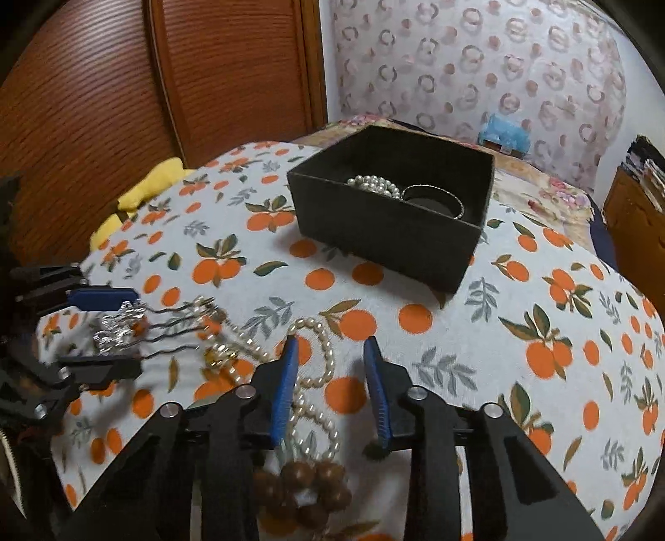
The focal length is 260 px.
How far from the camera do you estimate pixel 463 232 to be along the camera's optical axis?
117 millimetres

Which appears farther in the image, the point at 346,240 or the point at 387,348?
the point at 346,240

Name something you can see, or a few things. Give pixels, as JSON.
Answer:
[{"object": "thin metal bangle", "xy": [432, 199]}, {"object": "loose white pearl necklace", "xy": [329, 363]}]

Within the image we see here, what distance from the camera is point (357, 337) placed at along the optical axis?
144 millimetres

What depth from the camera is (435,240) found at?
13.2 cm

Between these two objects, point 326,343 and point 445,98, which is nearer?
point 326,343

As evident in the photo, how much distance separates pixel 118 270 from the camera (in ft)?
0.677

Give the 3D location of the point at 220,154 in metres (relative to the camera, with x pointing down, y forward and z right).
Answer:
(-0.486, 0.837, -0.429)

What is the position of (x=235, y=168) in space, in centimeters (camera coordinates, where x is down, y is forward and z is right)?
(-15.5, 31.4, -13.3)

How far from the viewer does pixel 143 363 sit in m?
0.139

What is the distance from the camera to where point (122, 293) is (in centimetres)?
13.5

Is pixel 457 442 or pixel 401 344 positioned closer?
pixel 457 442

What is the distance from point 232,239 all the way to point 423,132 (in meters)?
1.346

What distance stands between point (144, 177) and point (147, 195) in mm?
270

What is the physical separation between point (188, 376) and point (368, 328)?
115mm

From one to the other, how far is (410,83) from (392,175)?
75.61 inches

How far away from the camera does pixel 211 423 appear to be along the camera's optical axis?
6.1cm

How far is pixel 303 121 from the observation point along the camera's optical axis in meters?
1.132
